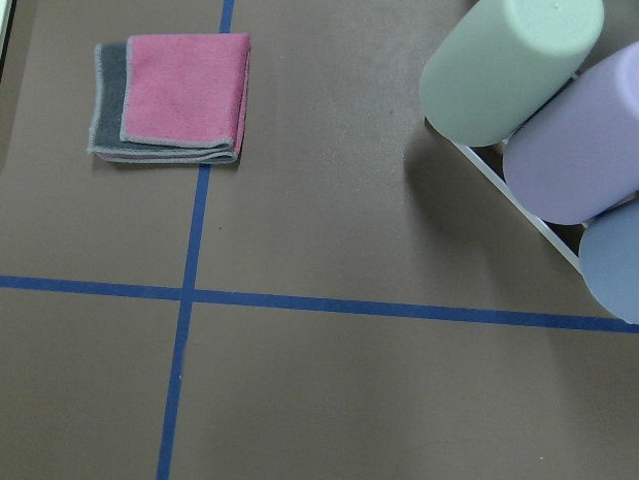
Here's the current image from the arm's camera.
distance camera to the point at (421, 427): 353mm
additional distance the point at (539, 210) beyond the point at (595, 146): 62mm
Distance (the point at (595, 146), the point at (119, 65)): 380mm
